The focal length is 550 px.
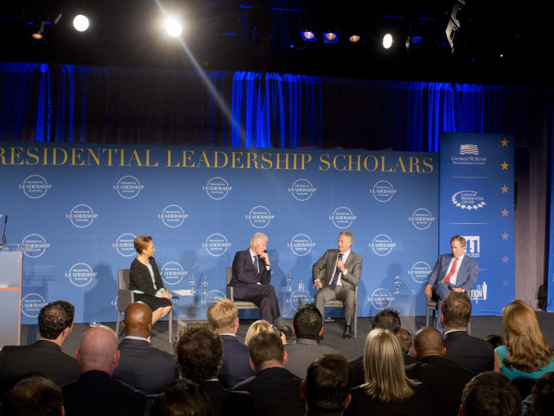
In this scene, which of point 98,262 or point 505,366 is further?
point 98,262

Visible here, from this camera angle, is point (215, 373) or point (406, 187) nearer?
point (215, 373)

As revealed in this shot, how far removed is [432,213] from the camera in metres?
7.64

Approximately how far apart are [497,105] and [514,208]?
1.67 meters

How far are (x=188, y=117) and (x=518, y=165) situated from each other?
4.95 m

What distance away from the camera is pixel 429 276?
22.7ft

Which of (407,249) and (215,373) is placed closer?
(215,373)

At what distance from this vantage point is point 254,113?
777 cm

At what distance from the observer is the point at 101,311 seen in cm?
692

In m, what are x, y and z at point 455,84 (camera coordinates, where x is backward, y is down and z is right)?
(-8.33, -1.85, 2.68)

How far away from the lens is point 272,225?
7309 millimetres

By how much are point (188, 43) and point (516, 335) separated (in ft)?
18.4

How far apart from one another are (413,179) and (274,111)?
2.15 metres

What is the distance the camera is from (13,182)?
22.2ft

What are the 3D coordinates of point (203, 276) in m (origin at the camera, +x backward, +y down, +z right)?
(-7.12, 0.87, -0.94)

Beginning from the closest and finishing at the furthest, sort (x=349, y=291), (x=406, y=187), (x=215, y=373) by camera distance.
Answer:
(x=215, y=373)
(x=349, y=291)
(x=406, y=187)

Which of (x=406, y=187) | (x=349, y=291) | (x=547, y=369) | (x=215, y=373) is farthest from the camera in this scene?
(x=406, y=187)

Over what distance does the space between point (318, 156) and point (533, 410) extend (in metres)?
5.73

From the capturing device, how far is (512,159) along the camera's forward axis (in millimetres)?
7810

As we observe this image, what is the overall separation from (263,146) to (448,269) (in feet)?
9.89

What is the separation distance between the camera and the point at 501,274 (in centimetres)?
763

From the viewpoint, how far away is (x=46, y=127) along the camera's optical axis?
24.1ft

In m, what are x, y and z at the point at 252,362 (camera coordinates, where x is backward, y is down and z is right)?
(-2.60, 0.72, -0.11)
